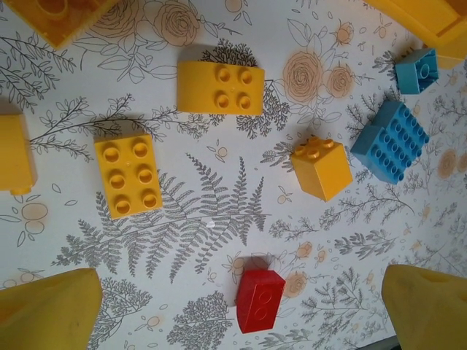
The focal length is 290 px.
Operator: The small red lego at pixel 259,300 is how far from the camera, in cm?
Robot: 23.9cm.
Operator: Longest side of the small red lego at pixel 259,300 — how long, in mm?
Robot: 54mm.
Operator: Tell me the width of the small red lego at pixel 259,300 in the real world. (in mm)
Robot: 38mm.
